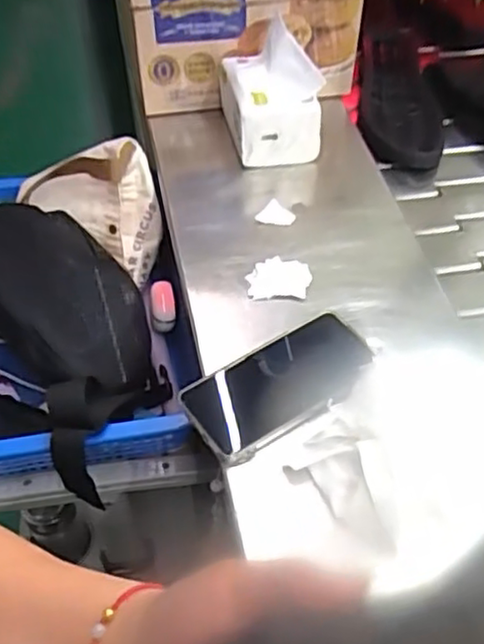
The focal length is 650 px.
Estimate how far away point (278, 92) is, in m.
0.69
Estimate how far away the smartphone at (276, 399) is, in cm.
55.1
